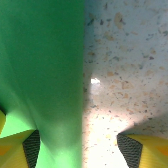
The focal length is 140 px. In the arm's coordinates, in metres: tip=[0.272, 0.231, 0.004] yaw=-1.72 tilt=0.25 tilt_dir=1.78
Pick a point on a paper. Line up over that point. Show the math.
Paper: at (23, 52)
Where the gripper would land: (82, 135)
Offset right in the picture: about -0.029 m
Offset up in the picture: about 0.056 m
Picture right, in the arm's axes = (cos(yaw), sin(yaw)) = (cos(-1.72), sin(-1.72)) = (-0.149, -0.989)
Picture up, in the arm's axes = (-sin(yaw), cos(yaw)) = (0.989, -0.149)
Move = offset right * picture right + offset up * picture up = -0.029 * (-0.149, -0.989) + 0.056 * (0.989, -0.149) = (0.060, 0.020) m
New position = tip + move = (0.272, 0.231) + (0.060, 0.020) = (0.332, 0.251) m
Distance to move = sqrt(0.060^2 + 0.020^2) = 0.063 m
Already lined up (within 0.02 m)? 0.063 >= 0.02, so no
